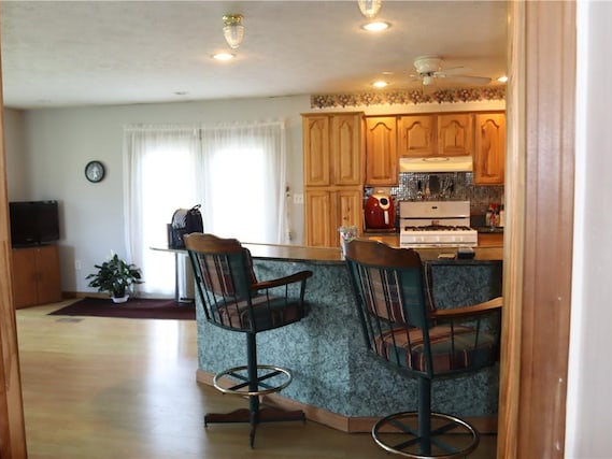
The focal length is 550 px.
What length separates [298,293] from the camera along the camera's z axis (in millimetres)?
3117

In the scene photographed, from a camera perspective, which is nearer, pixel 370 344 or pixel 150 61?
pixel 370 344

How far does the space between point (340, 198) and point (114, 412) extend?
328 cm

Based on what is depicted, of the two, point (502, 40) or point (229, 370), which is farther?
point (502, 40)

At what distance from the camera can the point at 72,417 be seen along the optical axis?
3.25 metres

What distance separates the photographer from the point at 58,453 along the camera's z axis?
2.81 m

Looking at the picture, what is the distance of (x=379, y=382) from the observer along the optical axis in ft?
9.58

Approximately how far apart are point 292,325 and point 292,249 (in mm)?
461

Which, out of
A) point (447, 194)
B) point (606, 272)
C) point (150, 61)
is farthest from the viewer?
point (447, 194)

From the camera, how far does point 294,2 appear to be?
3.01m

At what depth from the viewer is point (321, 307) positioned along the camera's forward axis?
300 cm

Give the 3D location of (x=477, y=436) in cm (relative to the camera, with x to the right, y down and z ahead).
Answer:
(68, 82, 217)

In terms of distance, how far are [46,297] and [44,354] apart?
2383 millimetres

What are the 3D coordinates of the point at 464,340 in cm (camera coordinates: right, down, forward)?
(60, 42, 208)

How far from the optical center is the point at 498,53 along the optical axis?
14.0 ft

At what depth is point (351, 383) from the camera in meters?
2.94

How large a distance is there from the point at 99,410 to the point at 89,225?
4085mm

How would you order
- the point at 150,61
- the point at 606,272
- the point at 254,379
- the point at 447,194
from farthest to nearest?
1. the point at 447,194
2. the point at 150,61
3. the point at 254,379
4. the point at 606,272

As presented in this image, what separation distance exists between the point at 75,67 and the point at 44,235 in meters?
2.96

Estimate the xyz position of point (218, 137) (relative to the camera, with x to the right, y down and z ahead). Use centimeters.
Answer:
(-103, -109, 642)

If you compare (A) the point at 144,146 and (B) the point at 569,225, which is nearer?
(B) the point at 569,225

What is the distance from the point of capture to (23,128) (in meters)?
7.01

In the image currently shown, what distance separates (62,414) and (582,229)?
3.27 metres
